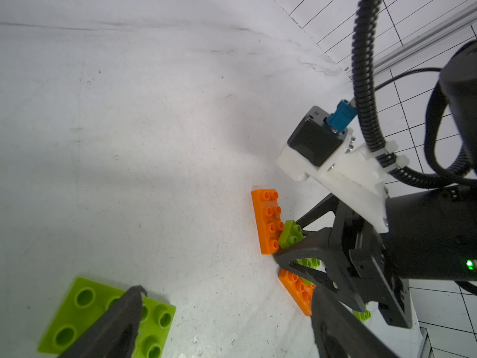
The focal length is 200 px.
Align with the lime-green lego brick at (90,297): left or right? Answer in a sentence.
Relative to the gripper, the lime-green lego brick at (90,297) is on the left.
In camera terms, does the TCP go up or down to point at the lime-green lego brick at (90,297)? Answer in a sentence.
Going by the hand-eye camera, the hand must shift toward the lime-green lego brick at (90,297) down.
